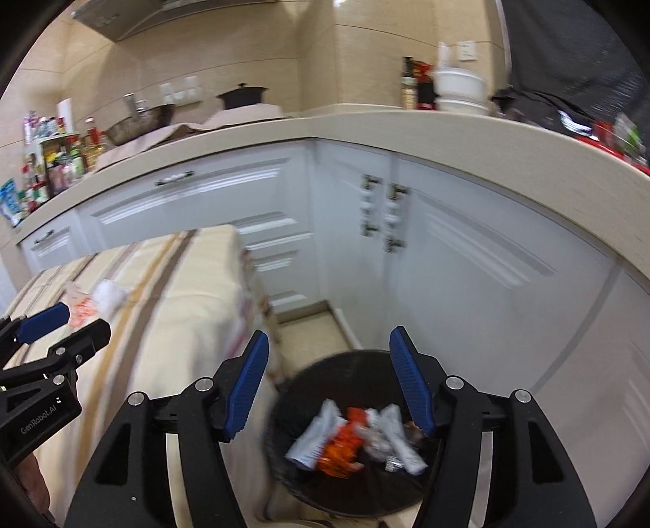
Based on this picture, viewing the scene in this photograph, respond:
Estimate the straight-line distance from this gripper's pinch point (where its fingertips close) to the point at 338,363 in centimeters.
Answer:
27.8

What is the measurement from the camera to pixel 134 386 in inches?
5.92

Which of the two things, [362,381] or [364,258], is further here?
[364,258]

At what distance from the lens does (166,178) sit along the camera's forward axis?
21.74 inches

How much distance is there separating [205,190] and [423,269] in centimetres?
60.6

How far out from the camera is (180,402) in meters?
0.064

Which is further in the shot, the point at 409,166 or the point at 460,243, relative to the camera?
the point at 409,166

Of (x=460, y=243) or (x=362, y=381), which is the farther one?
(x=362, y=381)

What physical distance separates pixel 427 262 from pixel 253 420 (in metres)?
0.325

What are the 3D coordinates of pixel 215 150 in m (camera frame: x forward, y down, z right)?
(0.564, -0.332, -0.302)

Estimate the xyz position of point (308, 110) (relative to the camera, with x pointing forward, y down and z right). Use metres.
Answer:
(0.938, -0.723, -0.087)

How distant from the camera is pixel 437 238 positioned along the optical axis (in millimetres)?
316

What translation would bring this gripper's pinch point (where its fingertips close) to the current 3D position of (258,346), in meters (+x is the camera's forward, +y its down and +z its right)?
(-0.022, -0.003, -0.033)

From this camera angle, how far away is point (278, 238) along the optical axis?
0.800 m

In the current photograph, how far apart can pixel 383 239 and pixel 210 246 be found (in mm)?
305

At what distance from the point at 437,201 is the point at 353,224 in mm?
287

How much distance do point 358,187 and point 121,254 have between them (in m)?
0.508

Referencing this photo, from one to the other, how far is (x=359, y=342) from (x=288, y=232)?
41.7 cm

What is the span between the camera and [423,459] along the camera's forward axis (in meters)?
0.282

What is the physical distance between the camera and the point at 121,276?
11.80 inches

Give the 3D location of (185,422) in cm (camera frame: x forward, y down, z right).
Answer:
(5.7, 4.5, -4.3)

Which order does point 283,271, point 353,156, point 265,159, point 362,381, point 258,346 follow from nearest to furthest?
1. point 258,346
2. point 362,381
3. point 353,156
4. point 265,159
5. point 283,271

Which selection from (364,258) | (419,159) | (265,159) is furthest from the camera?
(265,159)

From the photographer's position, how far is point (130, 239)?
1.949 ft

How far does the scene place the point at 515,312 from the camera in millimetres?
210

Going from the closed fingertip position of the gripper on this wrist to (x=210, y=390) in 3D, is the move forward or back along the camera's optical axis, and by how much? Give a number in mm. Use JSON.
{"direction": "back", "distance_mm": 57}

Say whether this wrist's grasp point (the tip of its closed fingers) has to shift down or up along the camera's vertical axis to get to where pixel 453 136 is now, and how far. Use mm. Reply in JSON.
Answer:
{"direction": "up", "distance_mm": 173}
